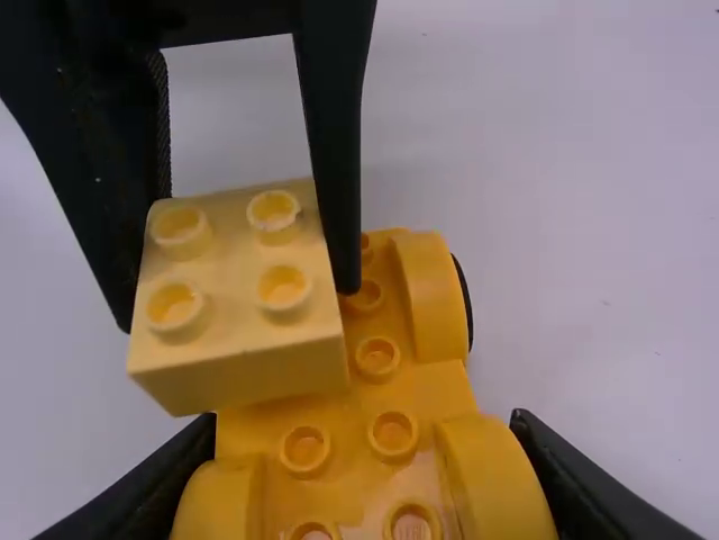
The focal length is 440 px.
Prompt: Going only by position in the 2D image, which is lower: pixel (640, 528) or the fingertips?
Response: pixel (640, 528)

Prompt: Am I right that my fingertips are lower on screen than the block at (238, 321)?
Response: yes

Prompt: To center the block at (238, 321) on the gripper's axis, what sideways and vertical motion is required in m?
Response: 0.020 metres to the left / 0.036 metres up

